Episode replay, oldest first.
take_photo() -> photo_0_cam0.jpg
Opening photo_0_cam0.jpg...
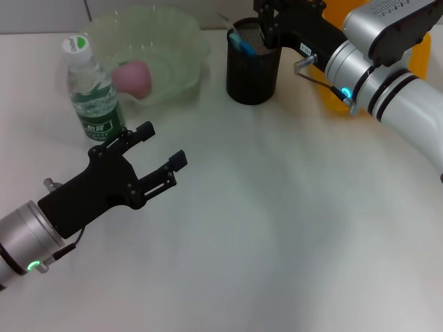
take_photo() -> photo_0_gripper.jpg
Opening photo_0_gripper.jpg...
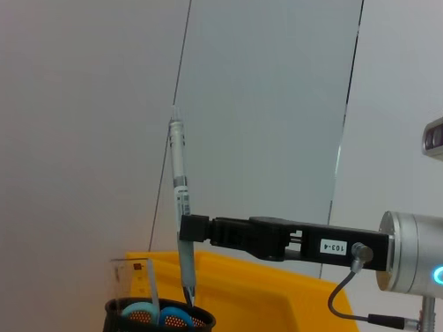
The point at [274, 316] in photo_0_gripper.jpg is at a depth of 45.8 cm.
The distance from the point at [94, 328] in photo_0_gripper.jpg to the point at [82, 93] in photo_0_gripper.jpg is 23.5 cm.
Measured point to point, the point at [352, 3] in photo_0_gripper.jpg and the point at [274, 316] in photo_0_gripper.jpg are 62.3 cm apart.
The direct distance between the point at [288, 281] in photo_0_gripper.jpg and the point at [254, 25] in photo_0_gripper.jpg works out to 33.0 cm.
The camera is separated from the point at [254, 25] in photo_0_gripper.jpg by 69.8 cm.
